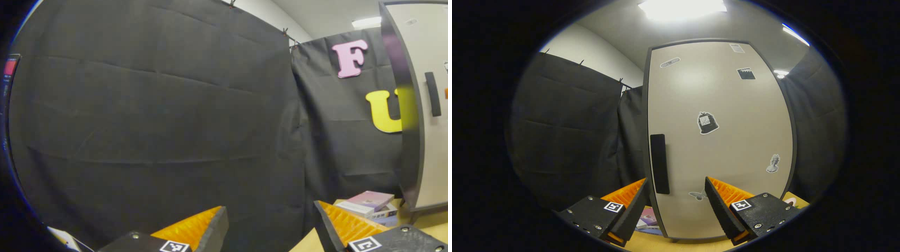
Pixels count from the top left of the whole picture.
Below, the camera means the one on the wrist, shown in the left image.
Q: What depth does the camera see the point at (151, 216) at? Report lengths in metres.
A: 0.583 m
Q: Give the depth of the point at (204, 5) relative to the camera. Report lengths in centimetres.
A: 82.0 cm
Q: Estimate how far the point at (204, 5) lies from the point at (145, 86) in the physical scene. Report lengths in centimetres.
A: 64.6 cm
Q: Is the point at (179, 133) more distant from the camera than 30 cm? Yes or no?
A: yes
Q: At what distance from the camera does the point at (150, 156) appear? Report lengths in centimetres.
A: 63.2 cm
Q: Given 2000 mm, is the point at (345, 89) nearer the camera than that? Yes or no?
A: yes
